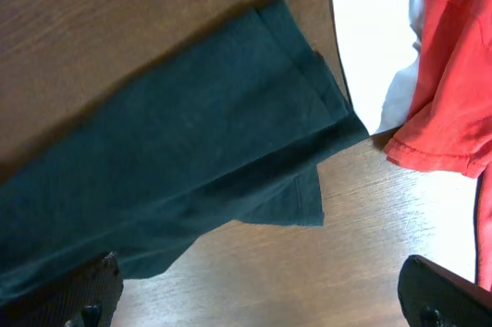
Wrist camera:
Input: Do I correct left or right to get aligned with the fabric @ (x=479, y=128)? Reply in plain English.
Output: Horizontally, the fabric @ (x=479, y=128) is offset from the gripper to the right.
Input: How much does the wrist need to advance for the fingertips to be even with the fabric @ (x=479, y=128)? Round it. Reply in plain English.
Output: Counting only the direction the gripper points, the fabric @ (x=479, y=128) is ahead of the jaw tips by 17cm.
